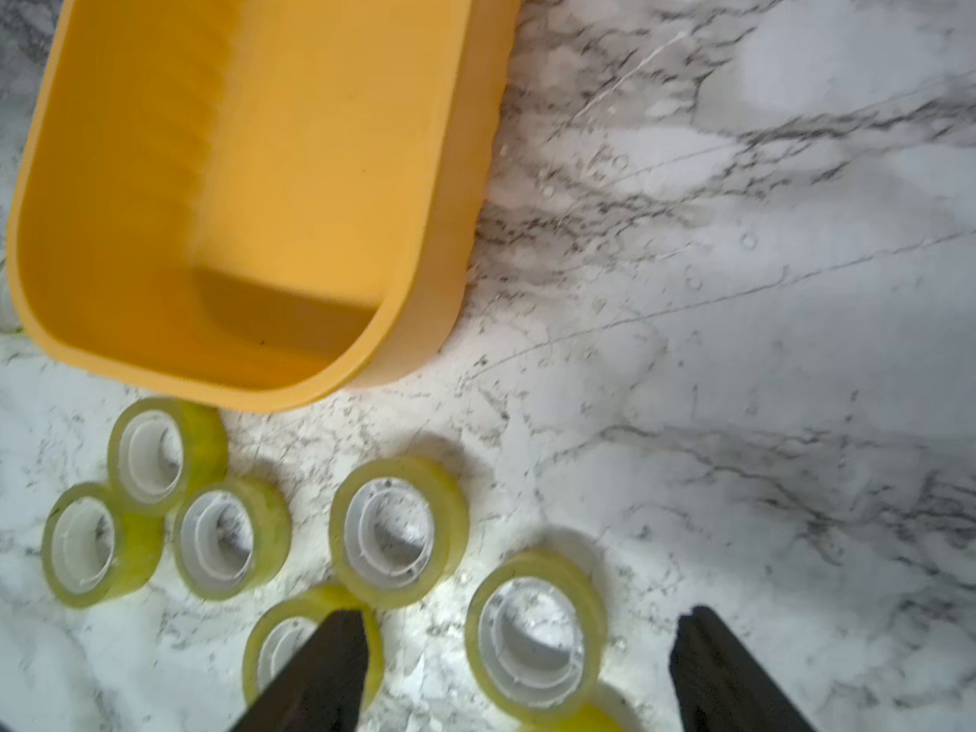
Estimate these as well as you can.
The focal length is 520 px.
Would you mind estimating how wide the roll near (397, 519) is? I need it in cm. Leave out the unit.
5.2
